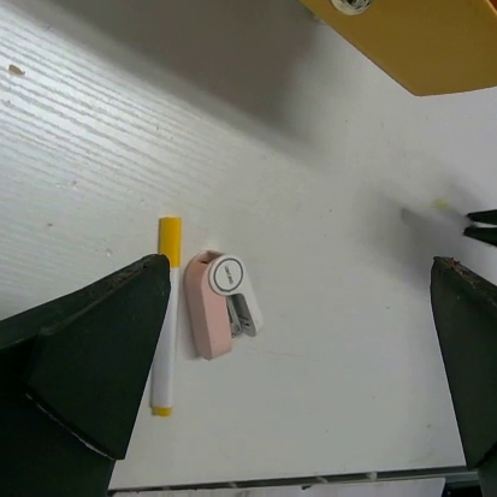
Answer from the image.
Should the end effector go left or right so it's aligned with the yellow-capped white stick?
It's left for the yellow-capped white stick.

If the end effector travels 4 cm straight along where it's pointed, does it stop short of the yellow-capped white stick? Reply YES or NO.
YES

